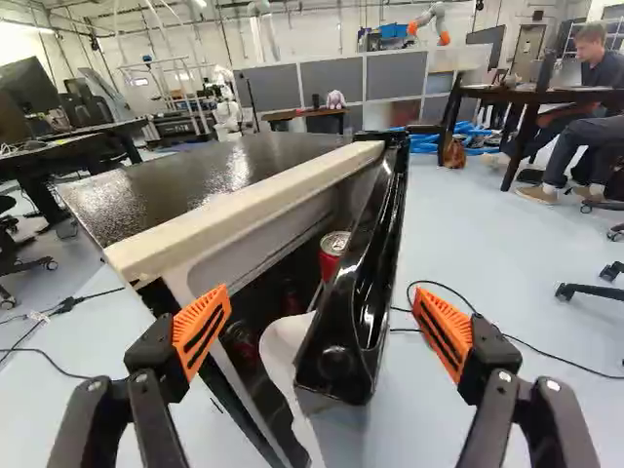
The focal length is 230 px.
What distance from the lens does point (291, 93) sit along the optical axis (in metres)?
3.035

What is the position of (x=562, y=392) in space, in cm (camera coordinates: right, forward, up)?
(10.2, 9.5, -6.3)

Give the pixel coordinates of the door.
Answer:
(352, 302)

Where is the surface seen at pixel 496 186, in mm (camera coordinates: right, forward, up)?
(1624, 2158, 543)

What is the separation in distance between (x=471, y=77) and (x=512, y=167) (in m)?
2.226

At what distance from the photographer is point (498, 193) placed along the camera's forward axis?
2.038 metres

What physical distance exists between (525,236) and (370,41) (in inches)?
119.45

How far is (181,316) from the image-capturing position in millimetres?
139

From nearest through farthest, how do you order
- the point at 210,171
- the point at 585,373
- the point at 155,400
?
1. the point at 155,400
2. the point at 210,171
3. the point at 585,373

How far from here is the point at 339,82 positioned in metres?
3.064

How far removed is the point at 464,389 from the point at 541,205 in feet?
7.825

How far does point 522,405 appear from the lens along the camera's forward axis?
0.102 metres

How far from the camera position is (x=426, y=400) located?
2.542 ft

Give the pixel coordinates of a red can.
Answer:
(331, 265)

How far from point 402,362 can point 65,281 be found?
2.060 m

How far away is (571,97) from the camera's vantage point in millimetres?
1587

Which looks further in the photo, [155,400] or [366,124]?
[366,124]

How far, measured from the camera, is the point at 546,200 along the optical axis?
5.911 feet

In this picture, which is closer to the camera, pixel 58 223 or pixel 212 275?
pixel 212 275
